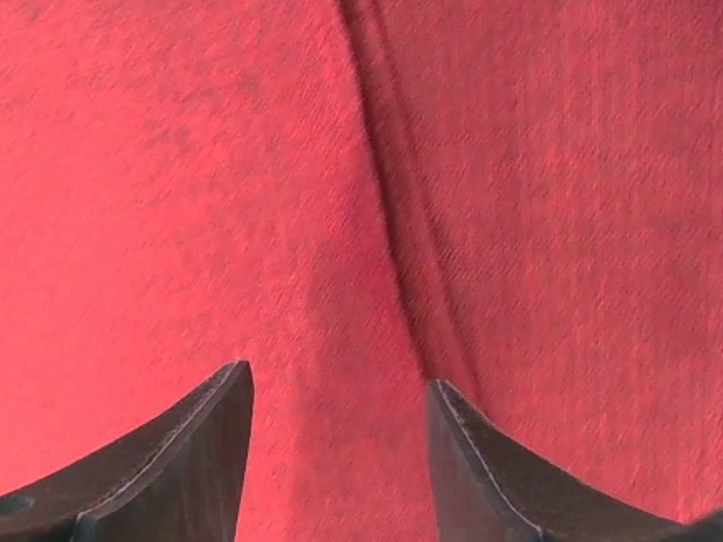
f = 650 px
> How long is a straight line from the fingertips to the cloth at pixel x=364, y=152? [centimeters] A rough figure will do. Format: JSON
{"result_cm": 6}
